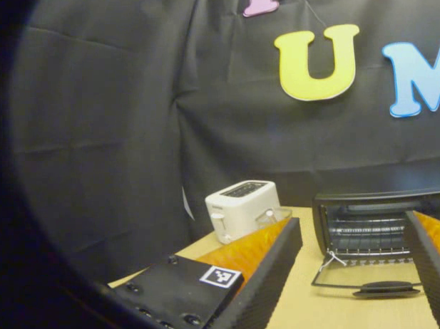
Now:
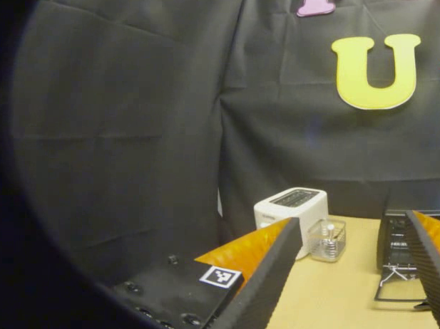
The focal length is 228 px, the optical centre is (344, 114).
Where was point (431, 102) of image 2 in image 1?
[374, 89]
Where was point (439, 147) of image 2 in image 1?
[385, 133]
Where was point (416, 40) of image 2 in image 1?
[354, 29]
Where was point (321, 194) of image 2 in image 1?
[269, 184]
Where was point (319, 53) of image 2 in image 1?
[263, 50]
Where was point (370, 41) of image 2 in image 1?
[310, 34]
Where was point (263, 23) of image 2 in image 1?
[212, 26]
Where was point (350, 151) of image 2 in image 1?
[297, 142]
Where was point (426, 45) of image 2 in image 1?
[366, 33]
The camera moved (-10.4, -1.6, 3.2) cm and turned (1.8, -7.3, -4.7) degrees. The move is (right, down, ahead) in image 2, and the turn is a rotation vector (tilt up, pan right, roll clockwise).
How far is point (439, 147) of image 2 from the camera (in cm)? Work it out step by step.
In image 1: (385, 133)
Lens distortion: too large to triangulate
Estimated depth ≈ 78.4 cm
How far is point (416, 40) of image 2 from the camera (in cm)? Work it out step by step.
In image 1: (354, 29)
Lens distortion: too large to triangulate
Estimated depth ≈ 86.5 cm
